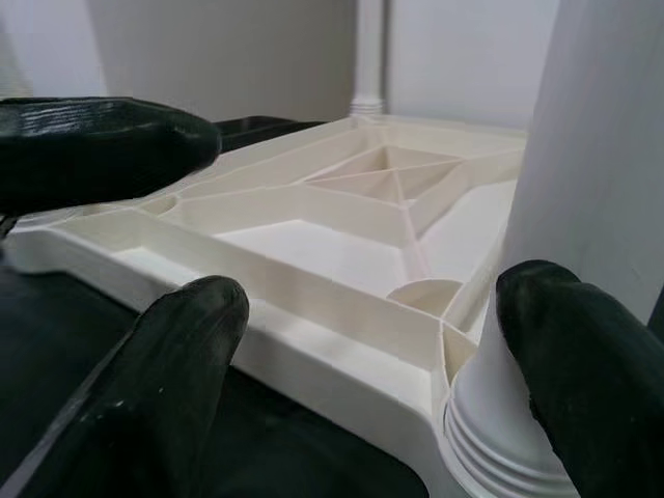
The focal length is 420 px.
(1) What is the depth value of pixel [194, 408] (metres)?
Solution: 0.070 metres, roughly.
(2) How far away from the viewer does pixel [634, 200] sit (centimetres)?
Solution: Its depth is about 8.1 centimetres.
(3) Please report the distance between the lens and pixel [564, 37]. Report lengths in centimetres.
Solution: It's 8.0 centimetres away.
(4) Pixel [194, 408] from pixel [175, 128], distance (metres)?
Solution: That's roughly 0.060 metres.
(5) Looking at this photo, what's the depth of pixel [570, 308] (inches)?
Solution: Roughly 2.9 inches.
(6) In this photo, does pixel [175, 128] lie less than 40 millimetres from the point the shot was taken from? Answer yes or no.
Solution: no
